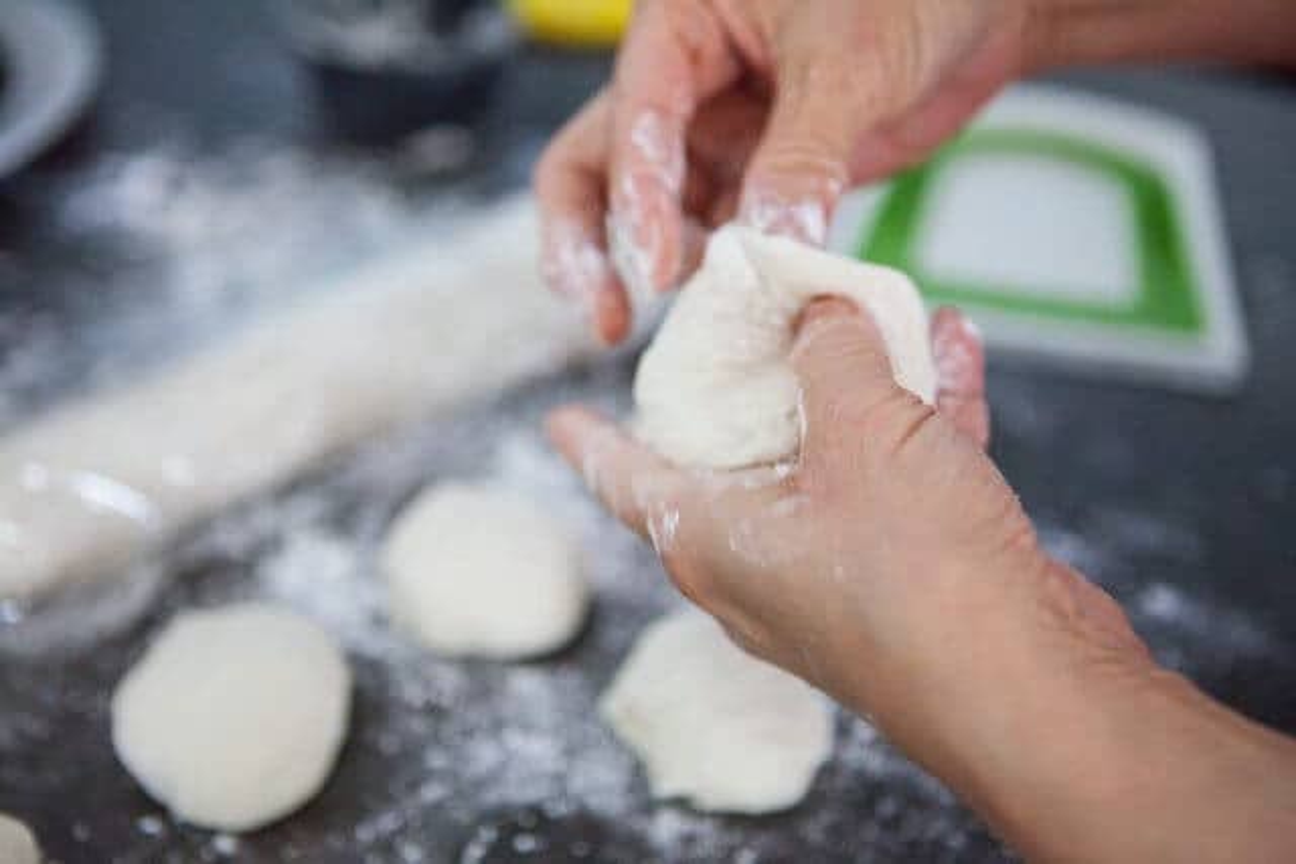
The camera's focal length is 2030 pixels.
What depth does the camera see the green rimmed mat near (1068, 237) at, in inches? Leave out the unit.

26.2

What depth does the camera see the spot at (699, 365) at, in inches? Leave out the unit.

18.7

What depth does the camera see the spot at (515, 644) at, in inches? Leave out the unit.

20.7

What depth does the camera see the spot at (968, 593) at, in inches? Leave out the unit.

15.5

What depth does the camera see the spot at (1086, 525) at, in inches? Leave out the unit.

22.6

